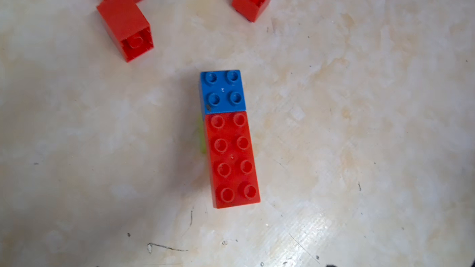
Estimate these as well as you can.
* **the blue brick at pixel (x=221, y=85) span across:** 3 cm.
